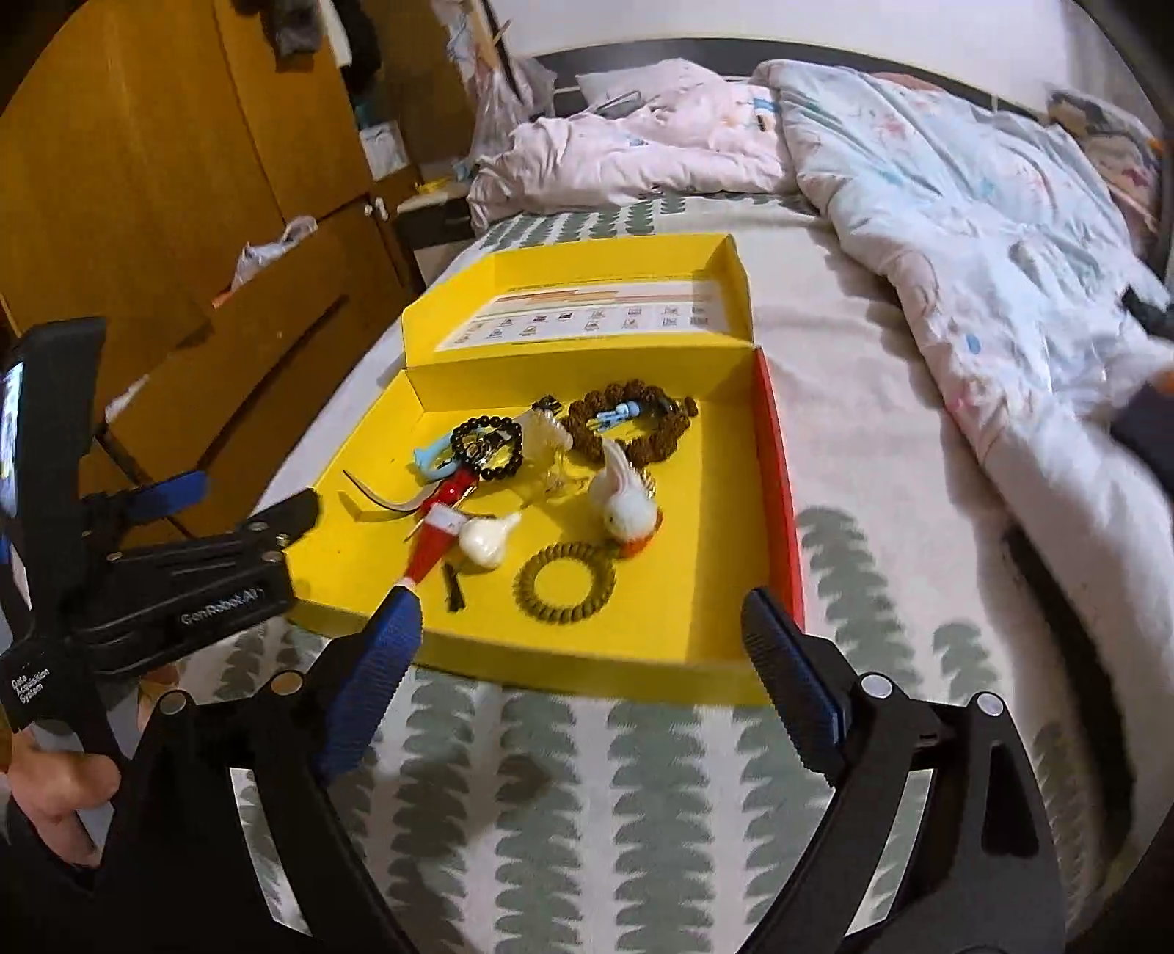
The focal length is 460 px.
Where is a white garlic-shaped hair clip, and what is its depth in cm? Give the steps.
Pixel: (486, 544)
Edge pixels: (464, 524), (507, 543)
Span in pixels = √((507 - 464)² + (543 - 524)²) = 47 px
Physical span ≈ 2.9 cm
Depth = focal length · physical span / span in pixels = 460 · 2.9 / 47 = 28.4 cm
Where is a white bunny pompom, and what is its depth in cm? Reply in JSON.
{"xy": [626, 501], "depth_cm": 24.3}
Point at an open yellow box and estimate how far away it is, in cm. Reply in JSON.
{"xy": [661, 610], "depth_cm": 23.9}
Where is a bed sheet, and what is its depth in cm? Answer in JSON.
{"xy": [624, 808], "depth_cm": 17.8}
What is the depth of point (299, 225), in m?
0.966
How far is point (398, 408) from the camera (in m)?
0.403
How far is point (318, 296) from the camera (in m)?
0.997
